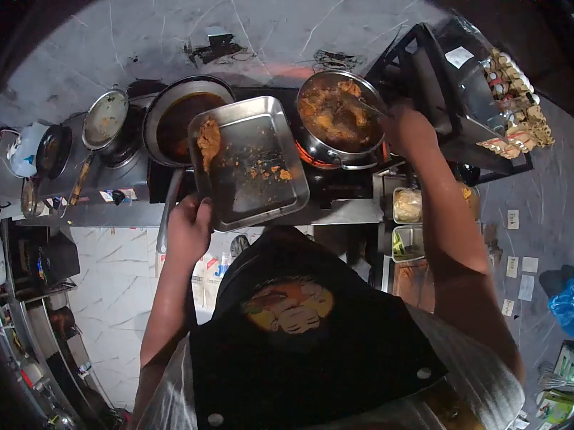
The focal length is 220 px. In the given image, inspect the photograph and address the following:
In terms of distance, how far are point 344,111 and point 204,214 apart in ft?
1.585

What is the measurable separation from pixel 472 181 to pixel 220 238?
142.9cm

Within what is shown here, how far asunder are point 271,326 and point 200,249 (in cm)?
18.9

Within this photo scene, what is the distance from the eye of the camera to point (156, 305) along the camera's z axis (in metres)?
0.331

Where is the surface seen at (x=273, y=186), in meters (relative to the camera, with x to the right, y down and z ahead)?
(-0.029, -0.060, 0.453)

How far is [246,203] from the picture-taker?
1.461 ft

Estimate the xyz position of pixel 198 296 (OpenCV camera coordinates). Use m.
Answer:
(-0.591, 0.536, 1.308)

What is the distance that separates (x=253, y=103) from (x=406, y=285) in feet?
2.664

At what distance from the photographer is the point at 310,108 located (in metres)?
0.574

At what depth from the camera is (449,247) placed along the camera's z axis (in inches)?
11.63

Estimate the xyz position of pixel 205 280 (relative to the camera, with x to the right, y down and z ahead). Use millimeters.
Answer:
(-554, 439, 1373)

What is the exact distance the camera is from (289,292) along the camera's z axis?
0.952ft

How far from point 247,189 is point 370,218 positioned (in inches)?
19.80

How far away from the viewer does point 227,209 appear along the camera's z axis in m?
0.440

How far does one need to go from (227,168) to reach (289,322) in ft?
1.090

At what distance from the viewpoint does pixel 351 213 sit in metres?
0.754

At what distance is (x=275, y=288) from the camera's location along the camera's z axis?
30.4cm

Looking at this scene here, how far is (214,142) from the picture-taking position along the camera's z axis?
412 mm
